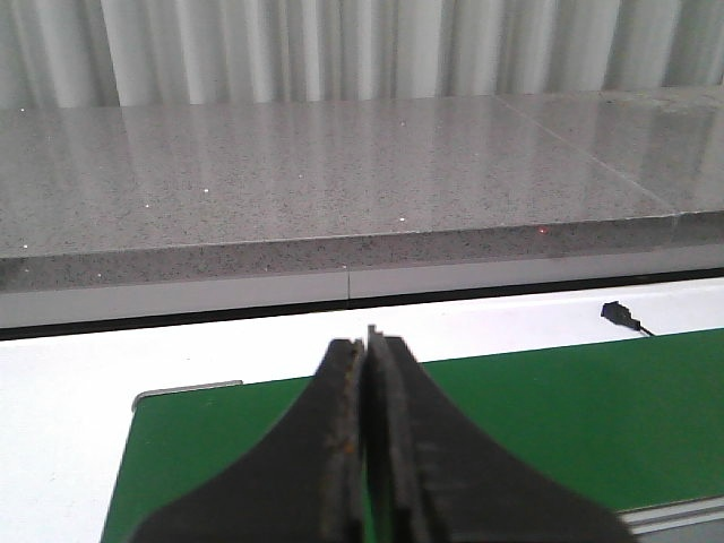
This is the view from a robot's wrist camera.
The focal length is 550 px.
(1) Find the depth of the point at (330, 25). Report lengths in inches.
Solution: approximately 41.4 inches
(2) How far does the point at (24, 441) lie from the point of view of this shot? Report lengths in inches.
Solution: approximately 18.2 inches
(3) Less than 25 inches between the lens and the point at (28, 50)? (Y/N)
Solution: N
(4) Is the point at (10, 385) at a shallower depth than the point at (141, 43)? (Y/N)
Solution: Y
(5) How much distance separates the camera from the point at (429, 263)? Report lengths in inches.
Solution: approximately 24.5 inches
